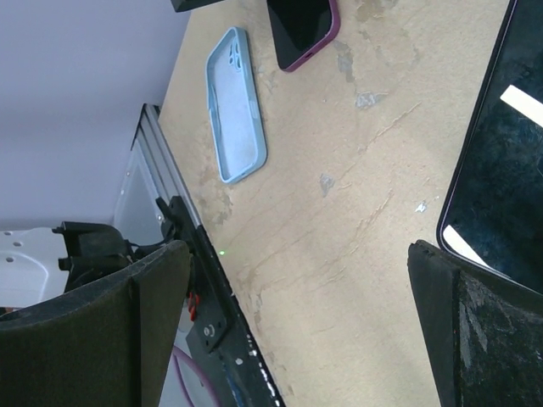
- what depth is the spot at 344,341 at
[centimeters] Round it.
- 27 cm or so.
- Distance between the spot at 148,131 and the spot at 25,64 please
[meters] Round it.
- It comes to 0.17 m.
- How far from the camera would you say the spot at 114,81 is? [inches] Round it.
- 22 in or so.
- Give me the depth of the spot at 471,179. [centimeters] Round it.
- Maybe 18 cm.
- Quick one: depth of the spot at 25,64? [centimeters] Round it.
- It's 49 cm away.
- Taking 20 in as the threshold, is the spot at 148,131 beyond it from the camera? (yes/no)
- yes
